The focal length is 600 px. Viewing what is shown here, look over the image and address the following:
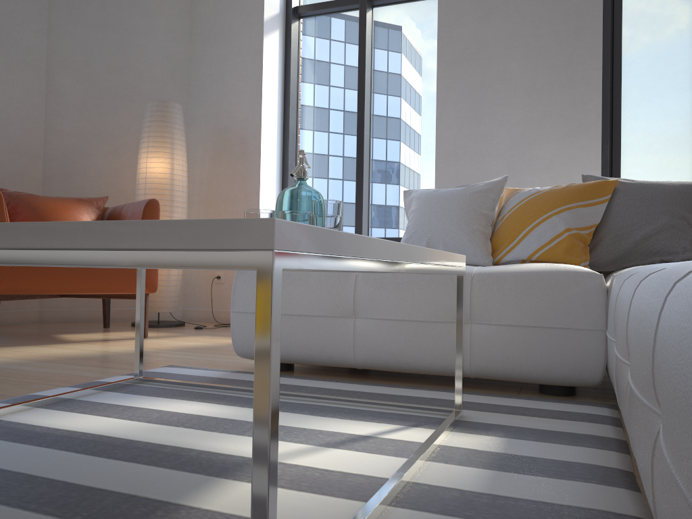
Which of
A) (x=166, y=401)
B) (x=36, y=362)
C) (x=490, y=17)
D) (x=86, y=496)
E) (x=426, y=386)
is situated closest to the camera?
(x=86, y=496)

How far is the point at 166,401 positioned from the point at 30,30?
3.53m

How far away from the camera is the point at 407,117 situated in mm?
4481

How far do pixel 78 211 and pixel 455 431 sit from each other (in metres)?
2.85

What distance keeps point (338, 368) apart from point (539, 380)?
840 millimetres

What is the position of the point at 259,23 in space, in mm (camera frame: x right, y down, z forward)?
(-642, -1747, 4434)

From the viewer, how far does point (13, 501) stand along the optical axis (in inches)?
38.0

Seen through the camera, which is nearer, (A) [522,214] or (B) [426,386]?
(B) [426,386]

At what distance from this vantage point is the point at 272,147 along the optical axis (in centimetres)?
455

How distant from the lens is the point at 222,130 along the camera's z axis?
4523 millimetres

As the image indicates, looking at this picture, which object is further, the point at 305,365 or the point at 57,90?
the point at 57,90

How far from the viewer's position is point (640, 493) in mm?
1067

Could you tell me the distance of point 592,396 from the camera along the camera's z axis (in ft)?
6.50

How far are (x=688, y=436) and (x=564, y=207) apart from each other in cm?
218

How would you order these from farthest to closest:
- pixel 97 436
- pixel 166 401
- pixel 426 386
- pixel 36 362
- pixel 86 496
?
pixel 36 362
pixel 426 386
pixel 166 401
pixel 97 436
pixel 86 496

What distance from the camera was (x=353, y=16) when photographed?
184 inches

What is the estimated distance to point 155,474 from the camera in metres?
1.10

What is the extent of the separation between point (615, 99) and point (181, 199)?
2977mm

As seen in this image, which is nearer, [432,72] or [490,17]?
[490,17]

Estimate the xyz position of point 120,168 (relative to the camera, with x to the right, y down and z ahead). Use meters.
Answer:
(-1.67, -0.67, 4.44)

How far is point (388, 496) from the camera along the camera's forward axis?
3.23ft

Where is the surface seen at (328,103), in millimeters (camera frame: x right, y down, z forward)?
(-141, -1227, 4720)

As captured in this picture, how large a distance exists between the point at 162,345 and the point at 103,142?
2028mm
